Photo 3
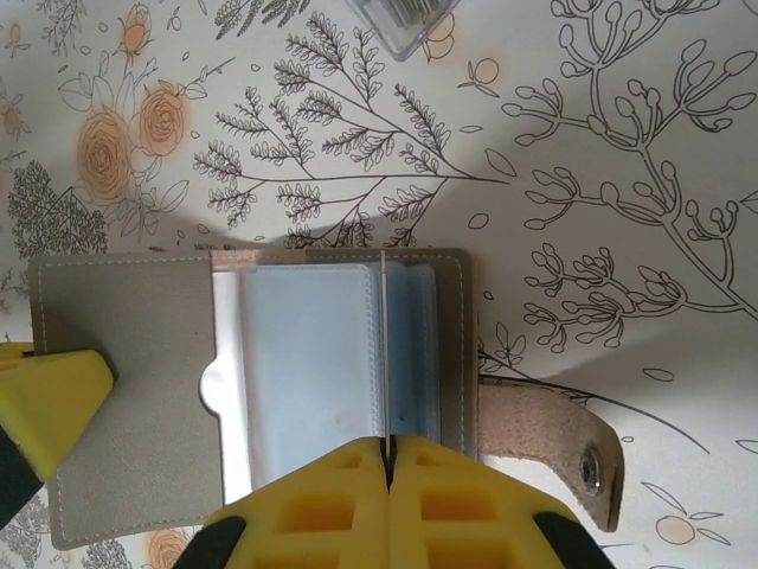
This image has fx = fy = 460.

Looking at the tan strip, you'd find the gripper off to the left in this shot.
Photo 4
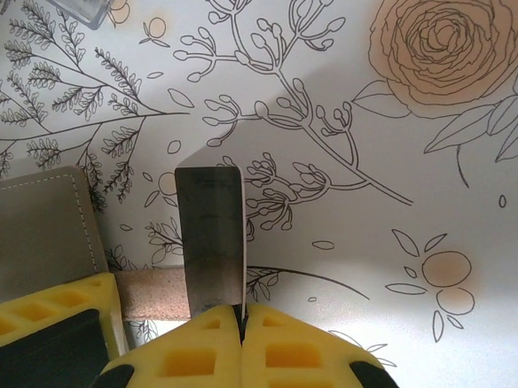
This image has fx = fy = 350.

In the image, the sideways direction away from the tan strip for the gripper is right.
